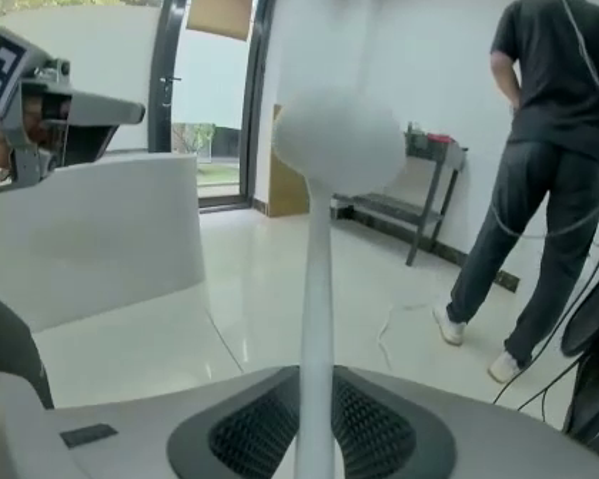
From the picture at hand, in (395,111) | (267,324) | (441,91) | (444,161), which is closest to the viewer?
(267,324)

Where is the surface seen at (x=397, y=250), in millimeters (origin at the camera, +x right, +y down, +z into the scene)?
(778, 77, 1607)

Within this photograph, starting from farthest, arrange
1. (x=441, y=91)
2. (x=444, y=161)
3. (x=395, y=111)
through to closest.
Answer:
(x=395, y=111) > (x=441, y=91) > (x=444, y=161)

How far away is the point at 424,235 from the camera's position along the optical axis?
163.8cm

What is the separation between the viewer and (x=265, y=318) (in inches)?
31.42

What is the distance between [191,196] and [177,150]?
3.958 feet

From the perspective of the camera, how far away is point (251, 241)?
1478 mm

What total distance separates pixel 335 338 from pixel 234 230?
47.76 inches

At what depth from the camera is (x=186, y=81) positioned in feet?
4.95

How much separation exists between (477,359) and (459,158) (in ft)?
4.19

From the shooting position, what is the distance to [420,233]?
1.24m

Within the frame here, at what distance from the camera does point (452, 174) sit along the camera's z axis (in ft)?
4.44

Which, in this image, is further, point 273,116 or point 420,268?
point 273,116

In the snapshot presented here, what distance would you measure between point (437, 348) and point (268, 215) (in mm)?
1731

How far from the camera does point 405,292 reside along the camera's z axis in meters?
1.04

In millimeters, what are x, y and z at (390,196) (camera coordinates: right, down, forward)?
(801, -402, 1813)

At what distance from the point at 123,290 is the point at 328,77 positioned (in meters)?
2.36

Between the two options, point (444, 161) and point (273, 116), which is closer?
point (444, 161)

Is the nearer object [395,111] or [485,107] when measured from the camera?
[485,107]

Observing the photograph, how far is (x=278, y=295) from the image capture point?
3.098 ft

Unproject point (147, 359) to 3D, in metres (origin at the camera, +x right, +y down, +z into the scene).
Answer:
(-0.493, 0.367, 0.554)

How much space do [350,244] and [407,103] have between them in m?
1.31

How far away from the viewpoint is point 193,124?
1696 mm
